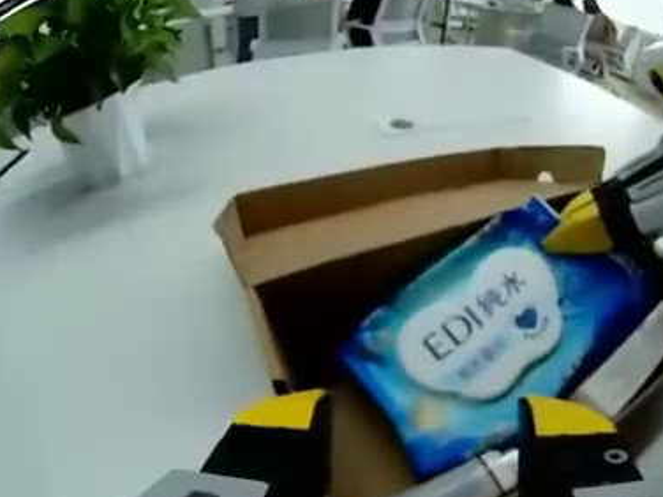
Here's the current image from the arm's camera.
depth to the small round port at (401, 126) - 56 cm
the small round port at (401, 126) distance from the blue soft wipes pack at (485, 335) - 44 cm
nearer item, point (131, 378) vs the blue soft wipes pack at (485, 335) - the blue soft wipes pack at (485, 335)
